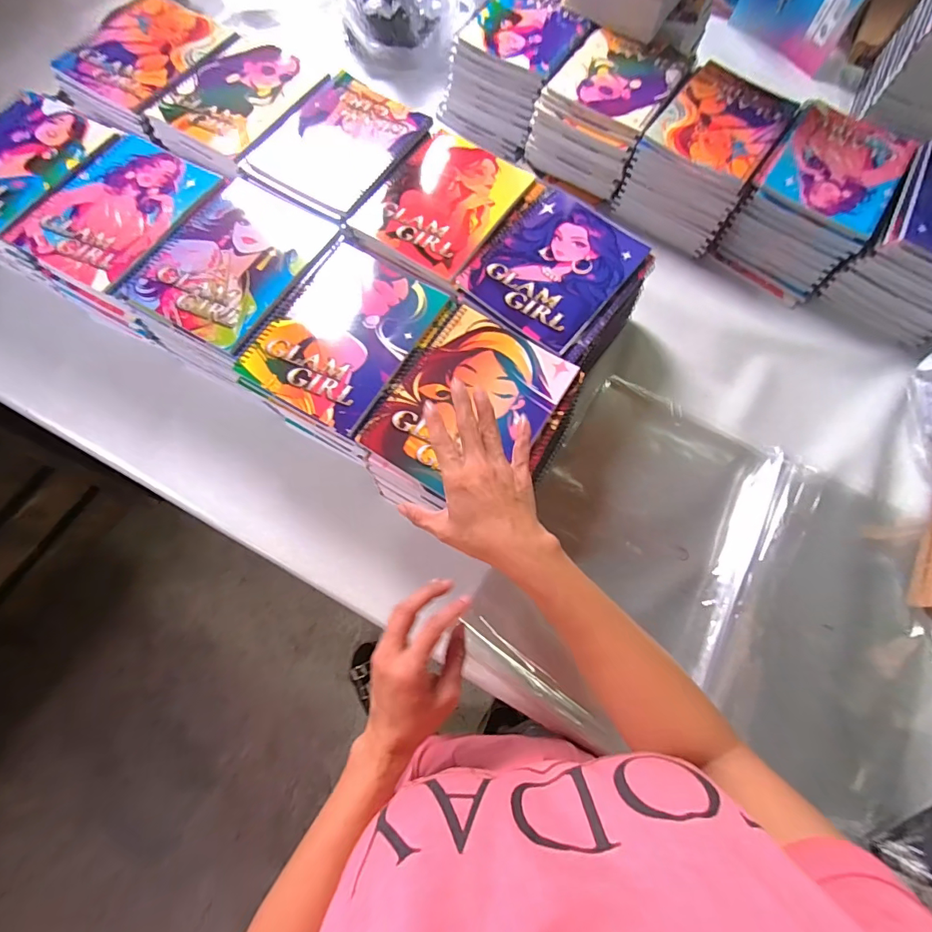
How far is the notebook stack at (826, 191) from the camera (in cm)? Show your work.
Endpoints: (867, 124), (763, 289)
Real span ≈ 27.5 cm
Apparent span = √((867 - 763)² + (289 - 124)²) = 195 px
Focal length ≈ 450 px
Depth = focal length × real span / apparent span = 450 × 27.5 / 195 = 63.5 cm
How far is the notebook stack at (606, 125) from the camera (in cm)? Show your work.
Endpoints: (635, 42), (553, 178)
Real span ≈ 24.2 cm
Apparent span = √((635 - 553)² + (178 - 42)²) = 159 px
Depth = focal length × real span / apparent span = 450 × 24.2 / 159 = 68.5 cm
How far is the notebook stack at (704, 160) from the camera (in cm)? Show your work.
Endpoints: (748, 82), (646, 236)
Real span ≈ 27.0 cm
Apparent span = √((748 - 646)² + (236 - 82)²) = 185 px
Depth = focal length × real span / apparent span = 450 × 27.0 / 185 = 65.7 cm
